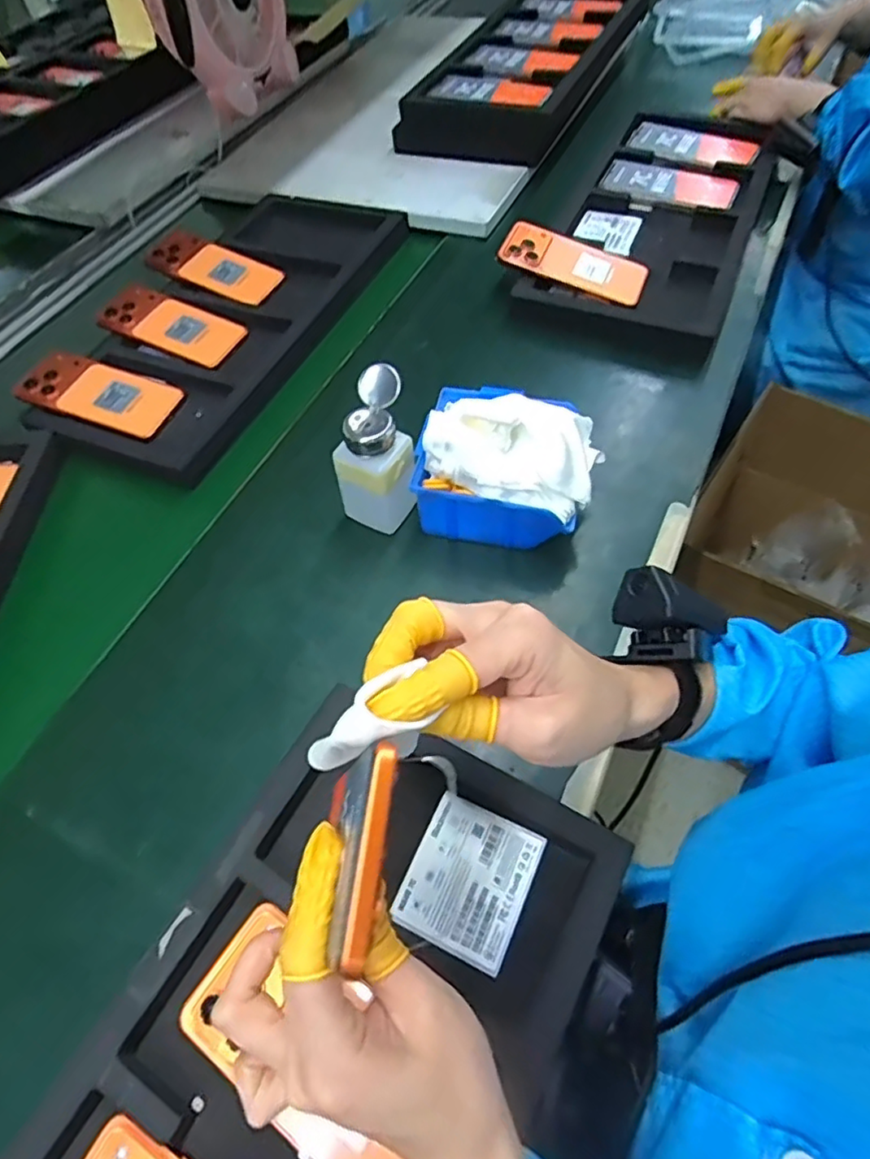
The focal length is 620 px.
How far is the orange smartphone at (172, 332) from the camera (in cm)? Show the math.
Edge pixels: (109, 302), (232, 350)
Physical span across the line of sight: about 15.1 cm
Apparent span = sqrt((232 - 109)^2 + (350 - 302)^2) = 132 px
Depth = focal length * physical span / apparent span = 620 * 15.1 / 132 = 70.9 cm
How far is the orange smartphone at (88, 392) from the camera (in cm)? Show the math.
Edge pixels: (29, 372), (169, 417)
Physical span across the line of sight: about 15.3 cm
Apparent span = sqrt((169 - 29)^2 + (417 - 372)^2) = 147 px
Depth = focal length * physical span / apparent span = 620 * 15.3 / 147 = 64.5 cm
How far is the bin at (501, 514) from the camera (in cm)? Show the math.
Edge pixels: (418, 517), (578, 517)
Physical span across the line of sight: about 13.5 cm
Apparent span = 578 - 418 = 160 px
Depth = focal length * physical span / apparent span = 620 * 13.5 / 160 = 52.3 cm
